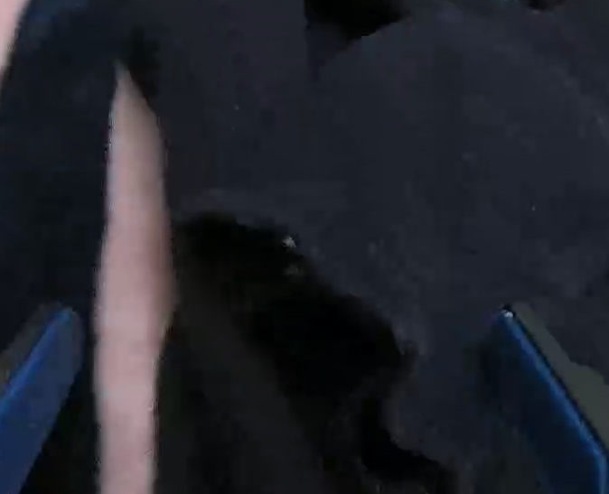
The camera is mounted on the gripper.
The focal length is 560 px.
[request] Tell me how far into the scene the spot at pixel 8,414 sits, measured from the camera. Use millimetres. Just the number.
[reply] 77
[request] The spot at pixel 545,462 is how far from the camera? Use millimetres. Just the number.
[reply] 86
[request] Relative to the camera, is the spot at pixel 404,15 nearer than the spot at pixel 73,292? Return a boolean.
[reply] False
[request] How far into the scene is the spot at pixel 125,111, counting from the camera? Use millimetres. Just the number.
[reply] 147
